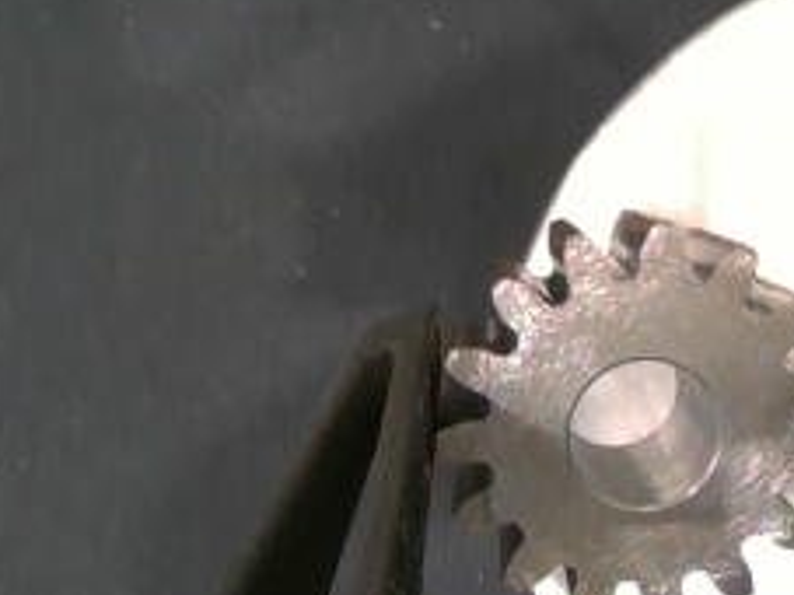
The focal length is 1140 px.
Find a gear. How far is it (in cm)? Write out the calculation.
Position in the image: (641, 439)
Edges: (625, 582), (657, 223)
Size in the image = sqrt((657 - 625)**2 + (582 - 223)**2) = 360 px
Real size ~ 3.6 cm
Depth = focal length * real size / size in the image = 1140 * 3.6 / 360 = 11.4 cm
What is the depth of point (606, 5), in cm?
16.6
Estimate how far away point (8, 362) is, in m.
0.168
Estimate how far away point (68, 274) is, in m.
0.166
